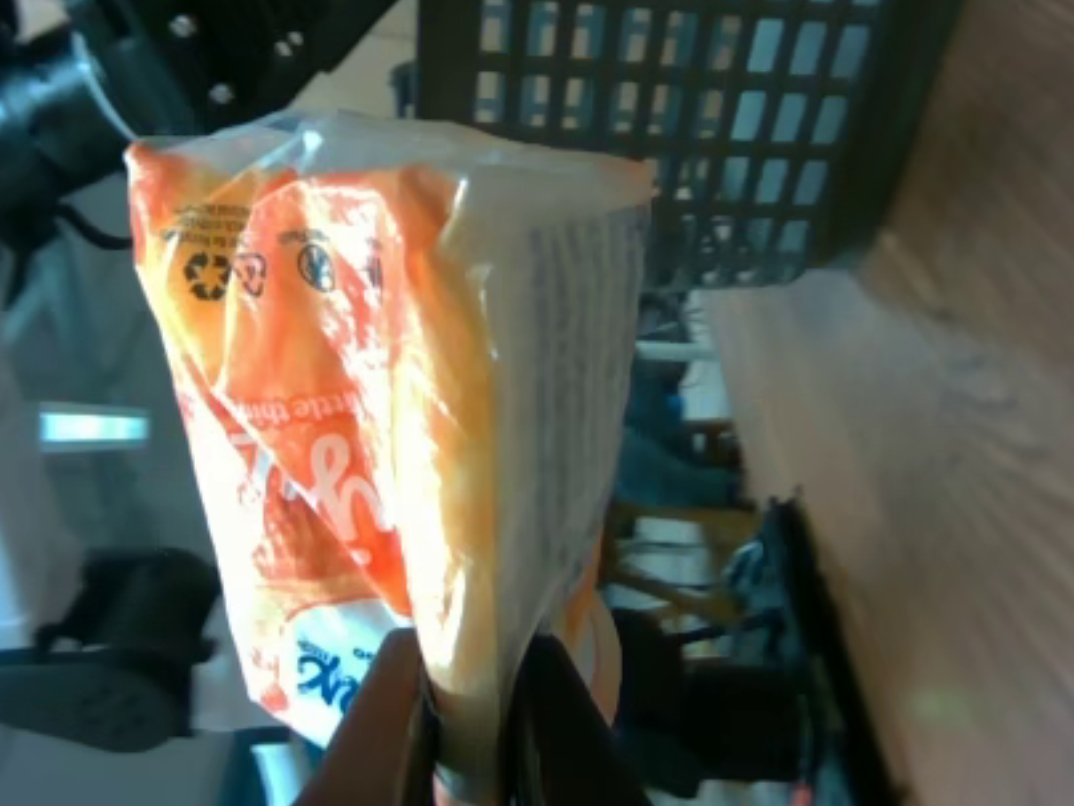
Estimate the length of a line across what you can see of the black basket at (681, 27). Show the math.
True size ≈ 27.1 cm
Opposite edges: (416, 89), (926, 89)
Apparent size = 926 − 416 = 510 px
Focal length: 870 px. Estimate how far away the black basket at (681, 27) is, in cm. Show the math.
Distance = focal length × true size ÷ apparent size = 870 × 27.1 ÷ 510 = 46.2 cm
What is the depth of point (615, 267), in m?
0.09
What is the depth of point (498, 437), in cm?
7.3
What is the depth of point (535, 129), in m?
0.45
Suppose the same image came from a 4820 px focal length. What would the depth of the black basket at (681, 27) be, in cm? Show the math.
Distance = focal length × true size ÷ apparent size = 4820 × 27.1 ÷ 510 = 256.1 cm
